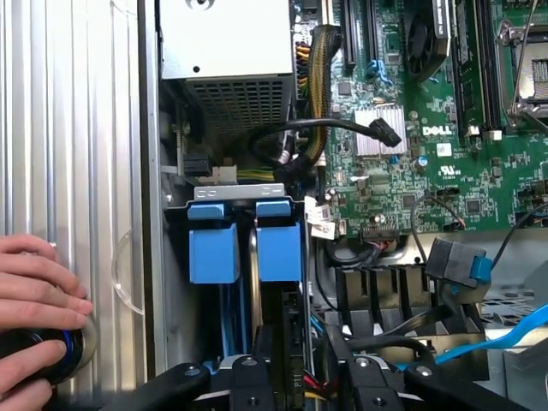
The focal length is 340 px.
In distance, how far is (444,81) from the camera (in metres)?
0.311

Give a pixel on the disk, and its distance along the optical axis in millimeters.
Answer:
(280, 242), 164 millimeters

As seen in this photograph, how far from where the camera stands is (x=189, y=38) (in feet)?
0.528

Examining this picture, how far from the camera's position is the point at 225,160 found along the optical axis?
29.7 cm

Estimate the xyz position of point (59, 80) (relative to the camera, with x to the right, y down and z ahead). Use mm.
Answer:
(-217, -130, 337)

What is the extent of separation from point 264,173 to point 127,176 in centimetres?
16.8

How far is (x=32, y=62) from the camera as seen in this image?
13.32 inches

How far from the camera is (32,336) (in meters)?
0.273

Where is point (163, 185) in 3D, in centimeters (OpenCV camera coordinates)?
(-5.2, -1.1, 15.9)

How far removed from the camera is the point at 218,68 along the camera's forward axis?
0.160 metres

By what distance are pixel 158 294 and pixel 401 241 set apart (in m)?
0.240

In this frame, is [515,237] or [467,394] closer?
[467,394]

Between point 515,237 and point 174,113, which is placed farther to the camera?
point 515,237

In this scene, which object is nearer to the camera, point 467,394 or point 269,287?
point 467,394

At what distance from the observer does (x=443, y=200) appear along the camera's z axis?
0.998ft

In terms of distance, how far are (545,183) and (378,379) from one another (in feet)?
0.994

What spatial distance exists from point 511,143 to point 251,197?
0.277m

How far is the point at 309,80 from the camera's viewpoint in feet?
0.749
